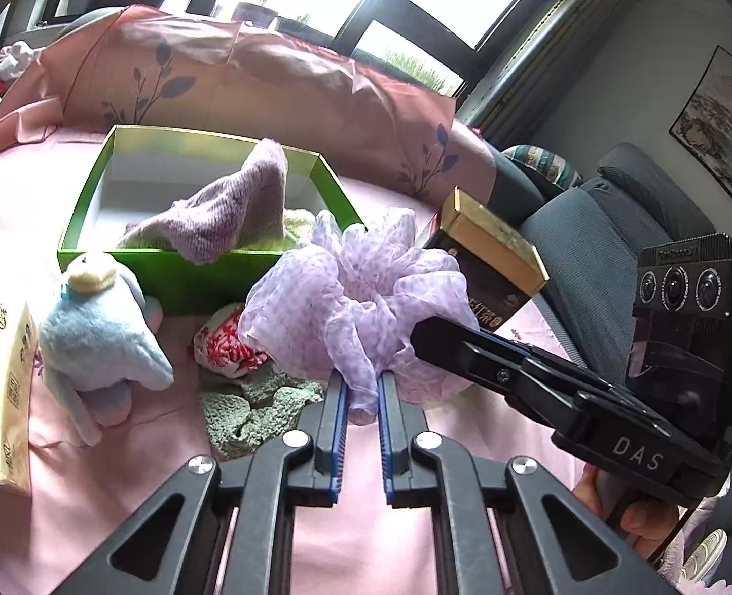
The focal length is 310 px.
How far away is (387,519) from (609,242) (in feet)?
3.200

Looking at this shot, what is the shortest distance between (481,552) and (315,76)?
0.619 m

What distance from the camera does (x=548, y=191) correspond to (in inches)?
38.74

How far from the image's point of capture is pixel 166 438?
153 millimetres

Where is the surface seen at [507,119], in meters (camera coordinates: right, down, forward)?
(0.629, -0.794, 1.115)

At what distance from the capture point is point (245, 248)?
0.224 meters

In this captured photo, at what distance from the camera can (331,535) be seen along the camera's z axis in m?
0.159

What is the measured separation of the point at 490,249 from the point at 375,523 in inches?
9.88

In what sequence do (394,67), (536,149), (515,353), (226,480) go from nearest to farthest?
(226,480), (515,353), (536,149), (394,67)

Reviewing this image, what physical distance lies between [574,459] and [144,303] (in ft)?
1.718

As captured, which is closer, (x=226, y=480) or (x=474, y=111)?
(x=226, y=480)

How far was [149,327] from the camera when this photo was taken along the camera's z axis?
0.170 meters

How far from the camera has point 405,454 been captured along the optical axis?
0.074 metres

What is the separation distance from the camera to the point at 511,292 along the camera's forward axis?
290 mm

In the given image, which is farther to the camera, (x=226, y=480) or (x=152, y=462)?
(x=152, y=462)

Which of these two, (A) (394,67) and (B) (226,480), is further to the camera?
(A) (394,67)

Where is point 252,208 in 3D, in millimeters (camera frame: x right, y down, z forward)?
(-84, -66, 213)

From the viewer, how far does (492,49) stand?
1.038 meters

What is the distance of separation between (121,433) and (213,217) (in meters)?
0.150

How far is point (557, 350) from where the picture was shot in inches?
23.11

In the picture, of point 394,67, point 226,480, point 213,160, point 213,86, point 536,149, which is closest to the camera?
point 226,480

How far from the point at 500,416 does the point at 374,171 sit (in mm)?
503

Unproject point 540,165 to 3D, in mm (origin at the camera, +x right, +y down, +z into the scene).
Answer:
(656, -498, 961)
